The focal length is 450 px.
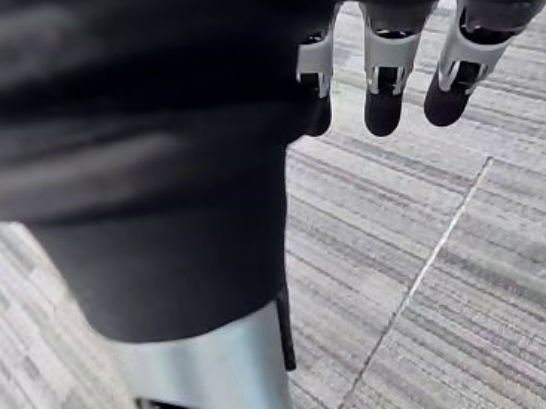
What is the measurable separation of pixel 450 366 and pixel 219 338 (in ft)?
1.312

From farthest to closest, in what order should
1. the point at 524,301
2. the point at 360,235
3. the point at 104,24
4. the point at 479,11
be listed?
the point at 360,235 → the point at 524,301 → the point at 479,11 → the point at 104,24

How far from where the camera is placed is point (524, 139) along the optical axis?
0.452m

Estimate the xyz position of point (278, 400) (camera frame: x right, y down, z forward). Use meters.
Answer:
(0.001, 0.032, 0.071)

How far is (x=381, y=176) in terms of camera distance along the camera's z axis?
527 mm

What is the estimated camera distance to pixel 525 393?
0.360 meters

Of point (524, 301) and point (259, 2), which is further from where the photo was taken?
point (524, 301)

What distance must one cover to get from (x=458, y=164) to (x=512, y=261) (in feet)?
0.404

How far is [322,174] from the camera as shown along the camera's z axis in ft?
1.885

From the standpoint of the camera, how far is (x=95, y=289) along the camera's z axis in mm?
62

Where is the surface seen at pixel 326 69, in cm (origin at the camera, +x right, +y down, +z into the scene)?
(1.7, -4.2, 14.2)

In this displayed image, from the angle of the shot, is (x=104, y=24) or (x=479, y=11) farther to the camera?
(x=479, y=11)

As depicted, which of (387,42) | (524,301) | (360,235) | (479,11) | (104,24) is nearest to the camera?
(104,24)

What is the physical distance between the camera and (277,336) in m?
0.069

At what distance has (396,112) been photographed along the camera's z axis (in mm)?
195

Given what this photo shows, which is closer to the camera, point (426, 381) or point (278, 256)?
point (278, 256)

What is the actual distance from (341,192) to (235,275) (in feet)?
1.620

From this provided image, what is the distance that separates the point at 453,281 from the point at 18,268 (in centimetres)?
75.1

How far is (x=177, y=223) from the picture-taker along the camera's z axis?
0.058 meters

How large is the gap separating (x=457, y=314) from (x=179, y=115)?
0.421 metres

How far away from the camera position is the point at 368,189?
527 mm

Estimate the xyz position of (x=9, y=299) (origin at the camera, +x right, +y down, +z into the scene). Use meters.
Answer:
(-0.453, 0.167, 0.819)

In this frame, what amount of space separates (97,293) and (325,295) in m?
0.452
